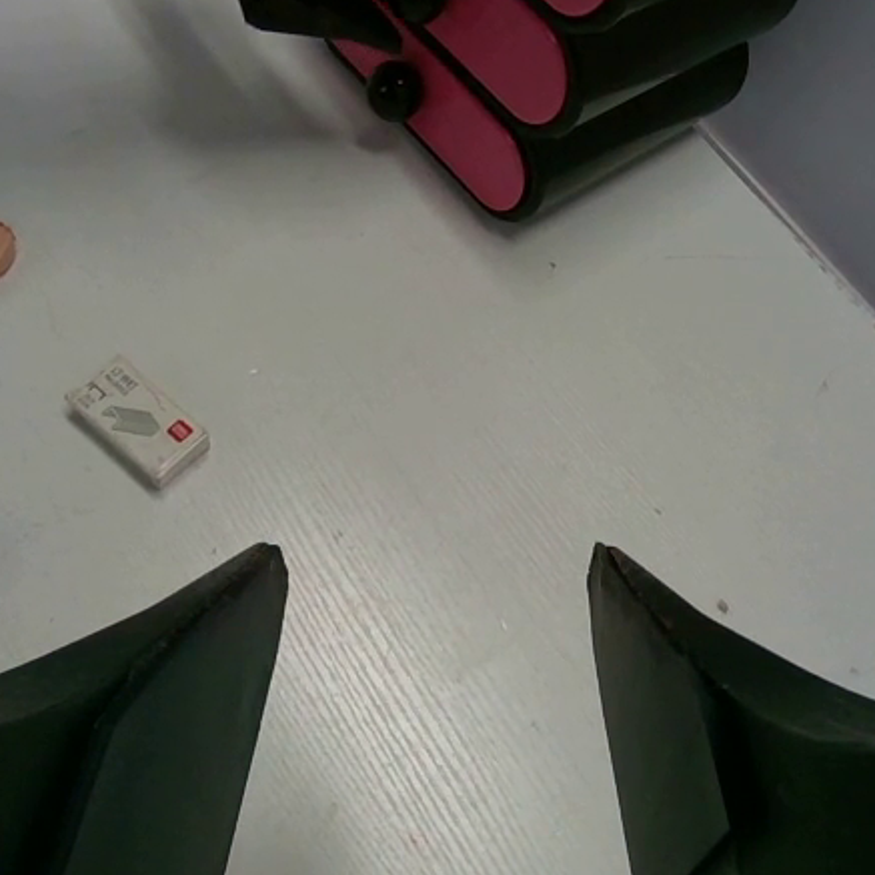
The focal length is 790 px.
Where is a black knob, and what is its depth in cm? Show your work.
Position in the image: (395, 91)
Edge pixels: (394, 61), (394, 121)
Size in the image = 121 - 61 = 60 px
Actual size: about 3.0 cm
Distance from the camera = focal length * actual size / size in the image = 790 * 3.0 / 60 = 39.5 cm
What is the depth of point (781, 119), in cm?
49.9
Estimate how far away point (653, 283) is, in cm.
45.8
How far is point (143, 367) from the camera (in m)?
0.359
